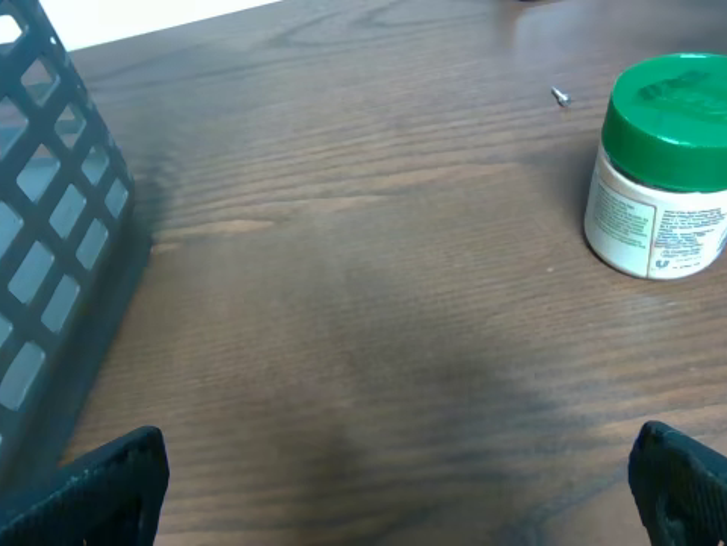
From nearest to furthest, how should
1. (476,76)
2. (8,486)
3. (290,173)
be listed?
(8,486) < (290,173) < (476,76)

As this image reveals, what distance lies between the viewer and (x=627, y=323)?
0.223 m

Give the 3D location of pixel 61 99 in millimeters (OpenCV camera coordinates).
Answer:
(-138, -79, 232)

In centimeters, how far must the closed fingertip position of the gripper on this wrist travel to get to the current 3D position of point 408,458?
12.0

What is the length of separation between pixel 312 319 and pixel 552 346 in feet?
0.393

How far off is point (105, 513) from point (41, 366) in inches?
6.56

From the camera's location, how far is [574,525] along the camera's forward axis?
178 mm

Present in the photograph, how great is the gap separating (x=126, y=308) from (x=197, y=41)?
32.8 centimetres

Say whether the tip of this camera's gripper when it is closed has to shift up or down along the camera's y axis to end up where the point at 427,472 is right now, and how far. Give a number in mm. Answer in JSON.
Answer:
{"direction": "down", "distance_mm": 48}

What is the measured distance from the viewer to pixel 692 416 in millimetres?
193

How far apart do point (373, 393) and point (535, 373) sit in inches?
2.92

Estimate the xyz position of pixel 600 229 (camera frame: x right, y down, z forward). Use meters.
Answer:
(0.116, -0.021, 0.234)

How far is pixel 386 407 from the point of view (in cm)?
22.2

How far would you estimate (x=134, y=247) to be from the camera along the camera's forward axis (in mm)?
302

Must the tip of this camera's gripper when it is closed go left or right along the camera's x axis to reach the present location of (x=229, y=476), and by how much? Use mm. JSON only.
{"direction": "left", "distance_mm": 63}

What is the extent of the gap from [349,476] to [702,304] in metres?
0.181

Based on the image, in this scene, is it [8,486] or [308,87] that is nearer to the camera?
[8,486]

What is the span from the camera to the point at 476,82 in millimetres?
367

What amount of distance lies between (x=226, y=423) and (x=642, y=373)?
0.621ft

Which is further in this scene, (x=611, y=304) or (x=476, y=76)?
(x=476, y=76)

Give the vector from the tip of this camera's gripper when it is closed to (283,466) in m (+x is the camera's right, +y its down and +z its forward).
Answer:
(-0.039, 0.050, 0.119)

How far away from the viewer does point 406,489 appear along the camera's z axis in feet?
0.651

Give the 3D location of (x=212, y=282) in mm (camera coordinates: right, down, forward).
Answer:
(-86, 6, 288)

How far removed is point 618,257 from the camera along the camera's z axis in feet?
0.763

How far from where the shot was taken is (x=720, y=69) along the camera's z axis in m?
0.195

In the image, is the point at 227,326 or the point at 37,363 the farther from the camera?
the point at 227,326

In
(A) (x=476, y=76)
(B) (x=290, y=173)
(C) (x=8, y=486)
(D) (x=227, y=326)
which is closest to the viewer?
(C) (x=8, y=486)
